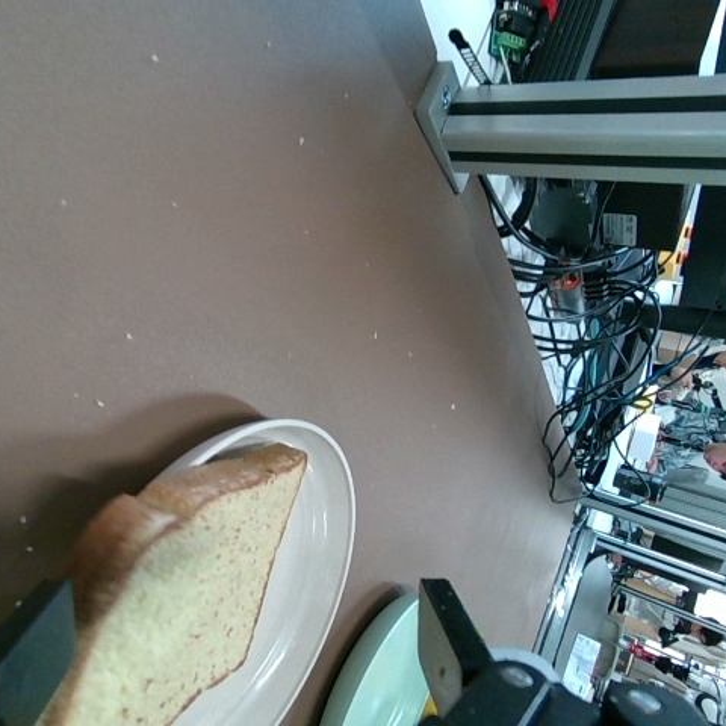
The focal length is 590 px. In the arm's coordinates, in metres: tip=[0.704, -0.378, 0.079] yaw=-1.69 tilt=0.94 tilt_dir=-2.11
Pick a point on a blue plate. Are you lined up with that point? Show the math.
Blue plate: pixel (378, 688)
Spot straight below the gripper: (171, 544)
Gap right in the picture ≈ 0.235 m
Gap up in the picture ≈ -0.347 m
Picture right, in the arm's axes = (cos(yaw), sin(yaw)) = (cos(-1.69), sin(-1.69)) = (-0.119, -0.993)
Picture up, in the arm's axes = (-sin(yaw), cos(yaw)) = (0.993, -0.119)
Move = gap right · picture right + gap up · picture up = 0.235 · (-0.119, -0.993) + (-0.347) · (0.993, -0.119) = (-0.373, -0.192) m
Target = tip + move = (0.704, -0.378) + (-0.373, -0.192) = (0.331, -0.570) m
Distance to move = √((-0.373)² + (-0.192)²) = 0.420 m
Lined up (within 0.02 m)? 0.420 ≥ 0.02, so no
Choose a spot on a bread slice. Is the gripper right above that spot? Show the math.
Bread slice: pixel (170, 566)
Spot straight below the gripper: (171, 544)
Gap right in the picture ≈ 0.000 m
Gap up in the picture ≈ -0.010 m
Picture right, in the arm's axes = (cos(yaw), sin(yaw)) = (cos(-1.69), sin(-1.69)) = (-0.119, -0.993)
Picture up, in the arm's axes = (-sin(yaw), cos(yaw)) = (0.993, -0.119)
Move = gap right · picture right + gap up · picture up = 0.000 · (-0.119, -0.993) + (-0.010) · (0.993, -0.119) = (-0.010, 0.001) m
Target = tip + move = (0.704, -0.378) + (-0.010, 0.001) = (0.694, -0.377) m
Distance to move = √((-0.010)² + 0.001²) = 0.010 m
Lined up (within 0.02 m)? 0.010 < 0.02, so yes
